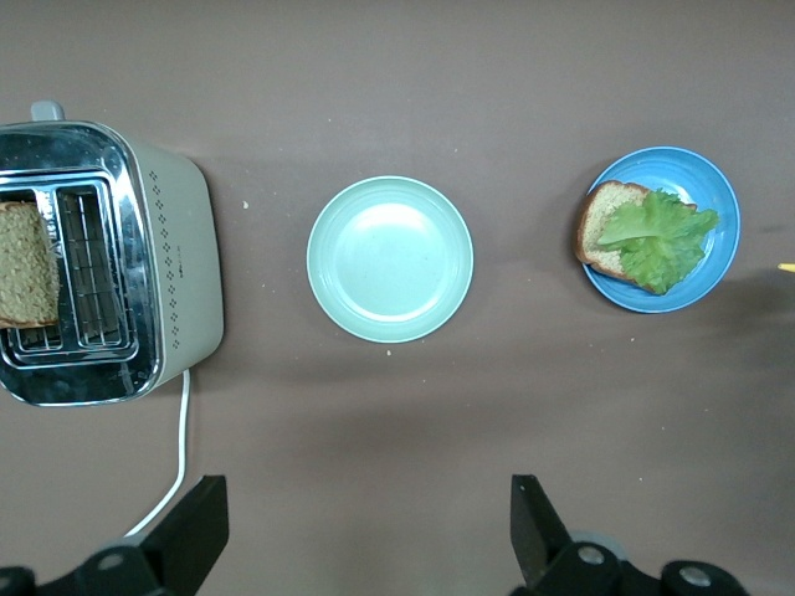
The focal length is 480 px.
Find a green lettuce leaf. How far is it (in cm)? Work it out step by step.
Pixel: (658, 235)
Endpoints: (634, 278), (678, 197)
Size in the image = sqrt((678 - 634)^2 + (278 - 197)^2) = 92 px
Physical size ≈ 10.3 cm
Distance from the camera = focal length * physical size / size in the image = 480 * 10.3 / 92 = 53.7 cm
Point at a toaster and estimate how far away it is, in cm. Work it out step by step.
Pixel: (122, 204)
Endpoints: (111, 129), (111, 401)
Size in the image = 401 - 129 = 272 px
Physical size ≈ 23.8 cm
Distance from the camera = focal length * physical size / size in the image = 480 * 23.8 / 272 = 42.0 cm
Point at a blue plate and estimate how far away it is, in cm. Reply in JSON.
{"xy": [677, 170], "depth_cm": 57.7}
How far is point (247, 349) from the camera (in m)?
0.608
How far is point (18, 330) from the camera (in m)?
0.414
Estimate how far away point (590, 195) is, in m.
0.555
